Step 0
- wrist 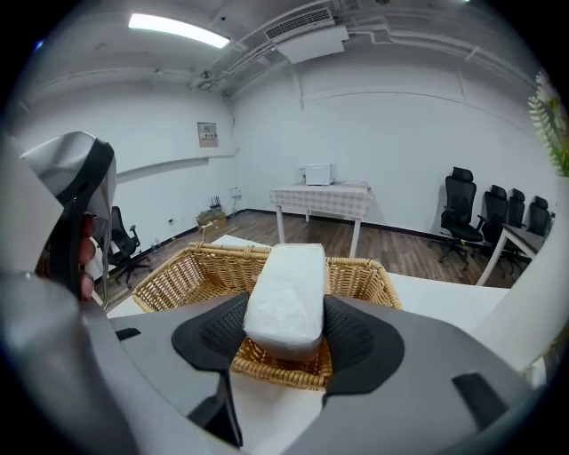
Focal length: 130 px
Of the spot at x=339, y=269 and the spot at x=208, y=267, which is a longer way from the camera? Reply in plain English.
The farther one is the spot at x=208, y=267.
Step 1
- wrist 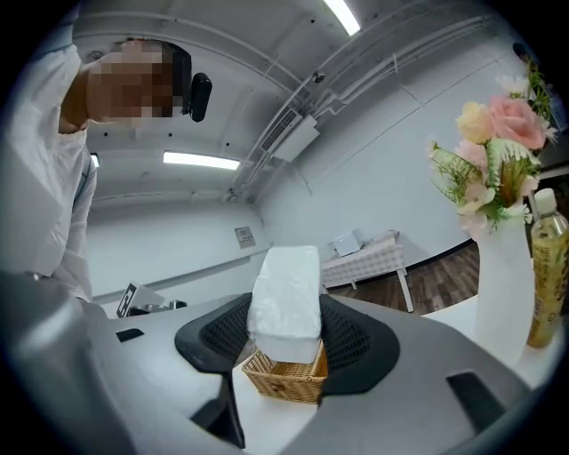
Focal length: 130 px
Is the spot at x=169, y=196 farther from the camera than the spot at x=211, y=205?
no
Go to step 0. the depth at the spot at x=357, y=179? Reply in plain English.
It's 1.82 m away.
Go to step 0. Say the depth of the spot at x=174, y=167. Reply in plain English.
1.89 m from the camera.
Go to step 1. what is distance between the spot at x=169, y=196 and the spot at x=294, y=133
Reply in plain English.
It's about 2.75 m.
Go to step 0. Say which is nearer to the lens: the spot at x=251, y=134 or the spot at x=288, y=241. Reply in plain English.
That's the spot at x=288, y=241.
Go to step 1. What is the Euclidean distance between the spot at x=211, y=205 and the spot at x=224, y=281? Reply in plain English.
~1.80 m
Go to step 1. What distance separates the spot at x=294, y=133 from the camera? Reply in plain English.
1.95 m or so.
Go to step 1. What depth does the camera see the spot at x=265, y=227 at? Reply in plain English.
About 3.75 m.
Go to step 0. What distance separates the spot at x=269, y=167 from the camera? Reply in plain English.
2.54 m, roughly.
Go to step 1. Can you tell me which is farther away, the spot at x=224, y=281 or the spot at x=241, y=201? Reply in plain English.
Probably the spot at x=241, y=201.
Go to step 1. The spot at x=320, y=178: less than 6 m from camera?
yes
